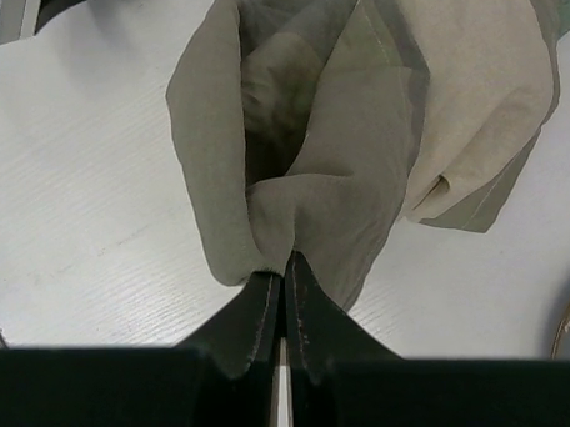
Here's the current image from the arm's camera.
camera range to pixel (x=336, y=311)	3.8in
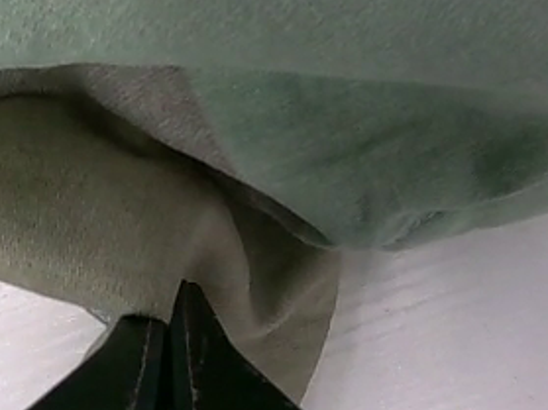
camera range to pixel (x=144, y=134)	5.5in
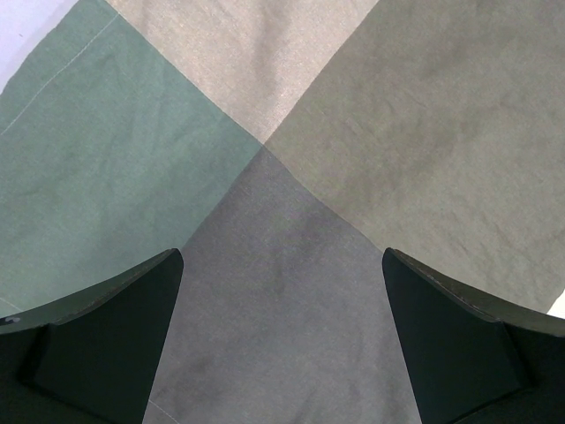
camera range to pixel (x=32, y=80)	8.9in
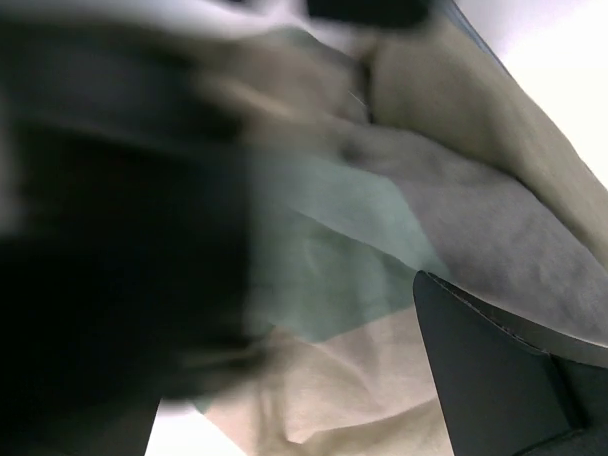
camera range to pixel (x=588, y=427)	2.3in
